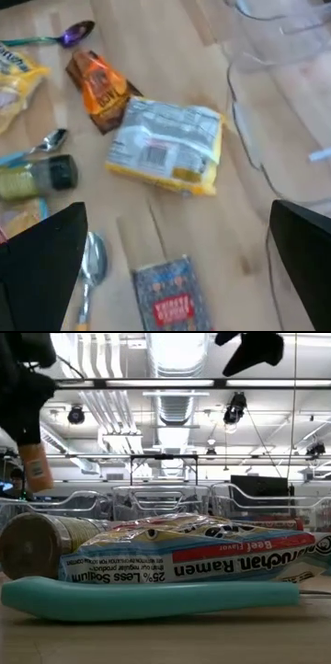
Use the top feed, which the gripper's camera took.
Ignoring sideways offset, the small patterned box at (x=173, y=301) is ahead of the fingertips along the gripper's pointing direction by 13.4 cm.
